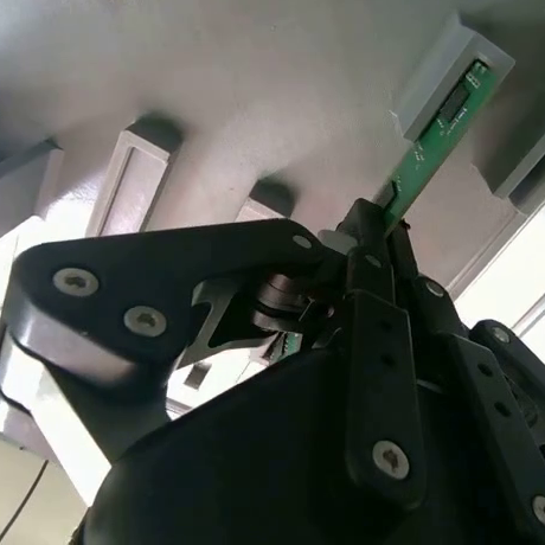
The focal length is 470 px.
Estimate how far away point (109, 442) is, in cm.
6.6
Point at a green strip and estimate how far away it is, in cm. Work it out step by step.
Pixel: (422, 160)
Edges: (385, 211), (490, 70)
Span in pixels = √((490 - 385)² + (211 - 70)²) = 176 px
Real span ≈ 5.3 cm
Depth = focal length × real span / span in pixels = 470 × 5.3 / 176 = 14.2 cm
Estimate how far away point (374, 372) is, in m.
0.081
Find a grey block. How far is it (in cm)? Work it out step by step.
Pixel: (459, 46)
Edges: (405, 137), (485, 38)
Span in pixels = √((485 - 405)² + (137 - 38)²) = 127 px
Real span ≈ 3.6 cm
Depth = focal length × real span / span in pixels = 470 × 3.6 / 127 = 13.3 cm
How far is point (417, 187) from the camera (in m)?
0.148
